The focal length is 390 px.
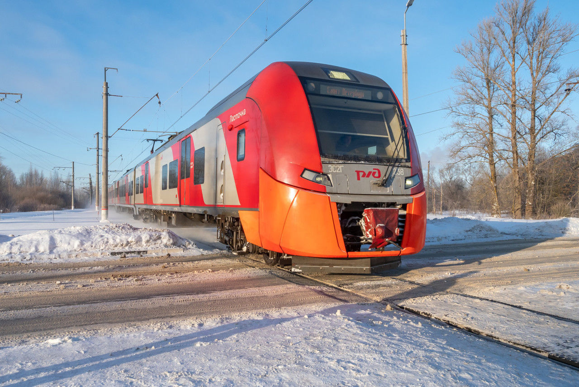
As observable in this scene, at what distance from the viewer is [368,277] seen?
704 cm

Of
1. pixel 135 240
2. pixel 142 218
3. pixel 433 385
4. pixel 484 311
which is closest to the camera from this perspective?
pixel 433 385

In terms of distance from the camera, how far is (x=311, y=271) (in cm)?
602

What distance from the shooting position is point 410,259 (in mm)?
9406

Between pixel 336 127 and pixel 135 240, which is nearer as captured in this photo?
pixel 336 127

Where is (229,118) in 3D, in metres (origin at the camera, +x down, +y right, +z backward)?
(-1.58, -1.26, -8.13)

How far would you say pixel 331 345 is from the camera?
11.4 ft

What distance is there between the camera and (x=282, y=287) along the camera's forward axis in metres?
6.02

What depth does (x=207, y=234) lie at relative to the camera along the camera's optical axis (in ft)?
52.6

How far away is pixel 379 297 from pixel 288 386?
10.1 feet

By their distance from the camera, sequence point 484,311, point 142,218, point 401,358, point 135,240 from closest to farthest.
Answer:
1. point 401,358
2. point 484,311
3. point 135,240
4. point 142,218

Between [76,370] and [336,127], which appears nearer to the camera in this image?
[76,370]

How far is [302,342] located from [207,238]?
11457mm

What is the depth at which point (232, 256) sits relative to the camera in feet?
30.5

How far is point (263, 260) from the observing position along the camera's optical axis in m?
8.74

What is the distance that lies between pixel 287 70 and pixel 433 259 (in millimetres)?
5768

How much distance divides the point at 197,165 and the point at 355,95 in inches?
201

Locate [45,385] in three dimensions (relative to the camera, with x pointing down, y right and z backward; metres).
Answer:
(1.31, -1.67, -2.64)

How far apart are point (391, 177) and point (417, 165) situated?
0.72 metres

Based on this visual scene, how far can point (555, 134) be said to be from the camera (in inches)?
971

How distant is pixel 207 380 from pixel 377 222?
372 centimetres

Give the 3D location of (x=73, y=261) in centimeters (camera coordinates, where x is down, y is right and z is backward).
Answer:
(153, -487, -873)

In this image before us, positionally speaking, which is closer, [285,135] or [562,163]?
[285,135]
